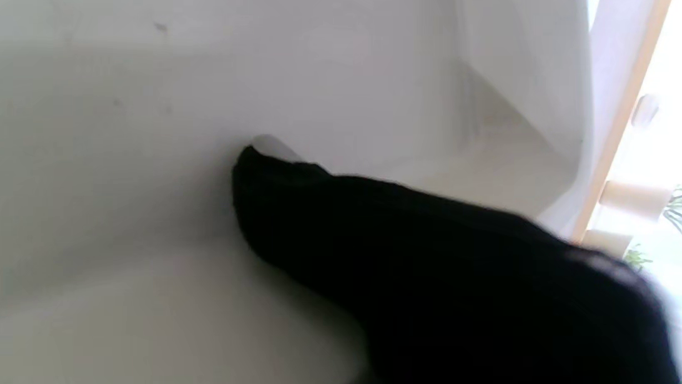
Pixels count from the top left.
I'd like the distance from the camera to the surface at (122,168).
10.0 centimetres.
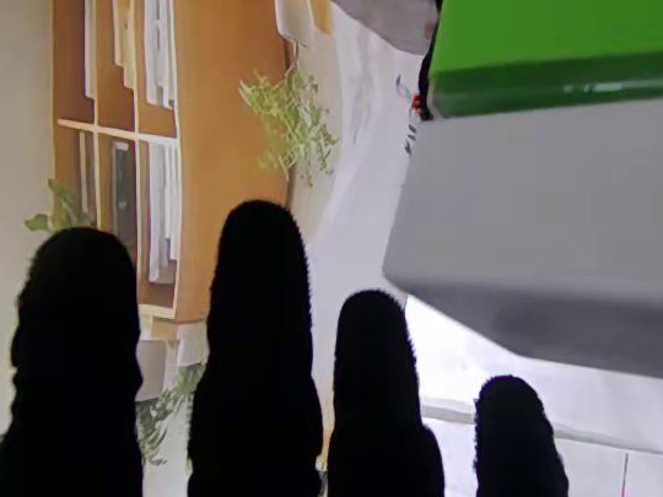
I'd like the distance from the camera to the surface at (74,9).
46.6 centimetres.
